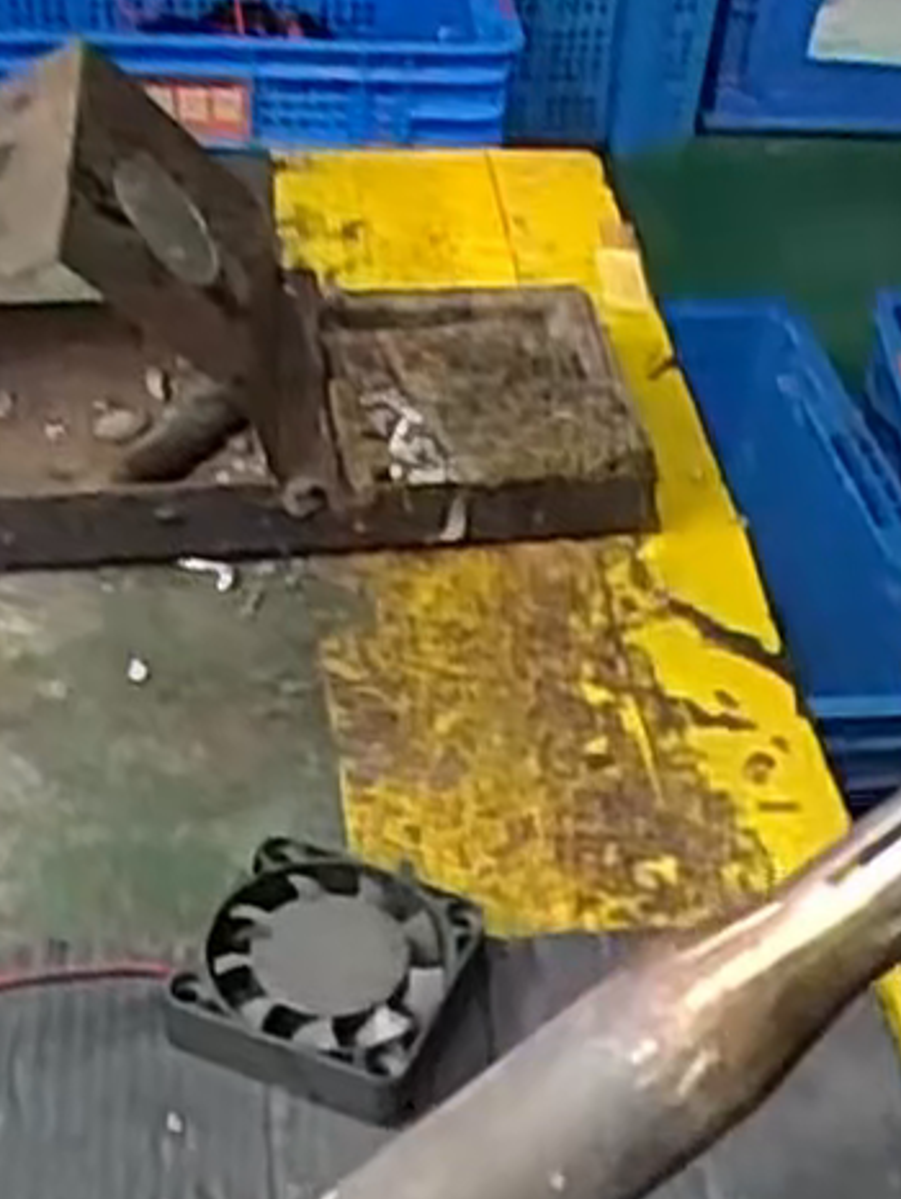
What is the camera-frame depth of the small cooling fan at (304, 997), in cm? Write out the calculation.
Opposite edges: (209, 925), (447, 1028)
True size across the line of sight ≈ 4.1 cm
Size in pixels = √((447 − 209)² + (1028 − 925)²) = 259 px
Focal length ≈ 1920 px
Distance from the camera = focal length × true size / size in pixels = 1920 × 4.1 / 259 = 30.4 cm
